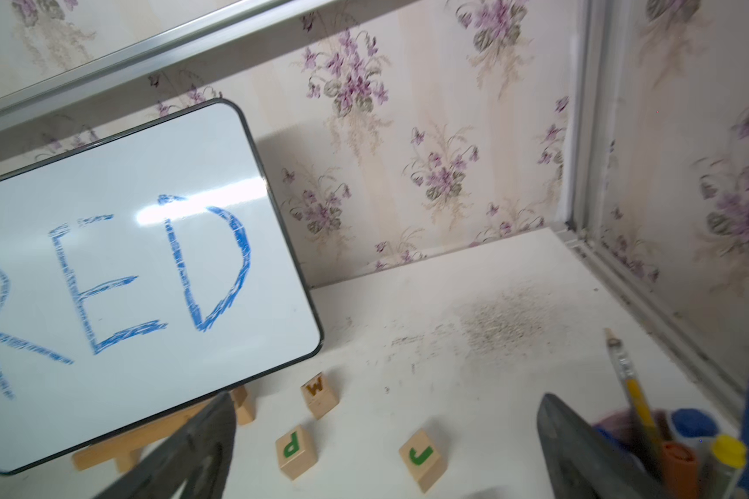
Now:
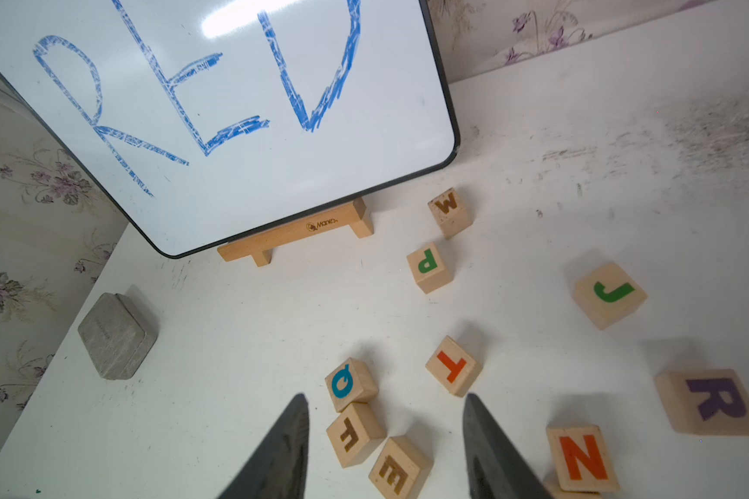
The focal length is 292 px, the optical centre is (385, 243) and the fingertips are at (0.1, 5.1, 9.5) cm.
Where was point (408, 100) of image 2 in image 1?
[284, 309]
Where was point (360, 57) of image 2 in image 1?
[249, 282]
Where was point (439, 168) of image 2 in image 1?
[309, 356]
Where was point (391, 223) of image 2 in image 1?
[271, 408]
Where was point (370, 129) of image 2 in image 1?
[253, 329]
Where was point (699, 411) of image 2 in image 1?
out of view
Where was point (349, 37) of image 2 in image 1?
[241, 270]
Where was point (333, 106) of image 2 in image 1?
[224, 313]
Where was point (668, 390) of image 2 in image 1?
out of view
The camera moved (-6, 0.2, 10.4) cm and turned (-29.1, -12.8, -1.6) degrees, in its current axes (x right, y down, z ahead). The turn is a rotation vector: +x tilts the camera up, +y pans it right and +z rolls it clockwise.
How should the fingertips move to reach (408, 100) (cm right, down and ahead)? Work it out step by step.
Match in image 1: (284, 309)
Lens distortion: small
Corrected for the turn = (284, 309) rotated by (29.1, 12.8, 1.6) degrees = (353, 155)
Parallax in x = 353 - 408 = -55 px
Pixels from centre = 353 - 385 = -32 px
Depth = (focal length × move right - pixels from centre × move ahead) / parallax = (292 × (-6) - (-32) × 10.4) / (-55) = (-1752 - (-332.8)) / (-55) = -1419.2 / (-55) = 25.8 cm
Right of the camera ≈ 2.0 cm
Down from the camera ≈ -11.8 cm
From the fingertips = (right, down, depth) - fingertips = (2.0, -11.8, 25.8) - (0.1, 5.1, 9.5) = (1.9, -16.9, 16.3) cm
Between the fingers? no
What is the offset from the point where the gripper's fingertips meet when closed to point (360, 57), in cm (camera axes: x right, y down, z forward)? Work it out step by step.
Match in image 1: (249, 282)
Lens distortion: small, but non-square pixels can throw off triangulation
Estimated depth ≈ 23.8 cm
Right of the camera ≈ -2.1 cm
Down from the camera ≈ -14.1 cm
From the fingertips = (right, down, depth) - fingertips = (-2.1, -14.1, 23.8) - (0.1, 5.1, 9.5) = (-2.2, -19.2, 14.3) cm
Between the fingers? no
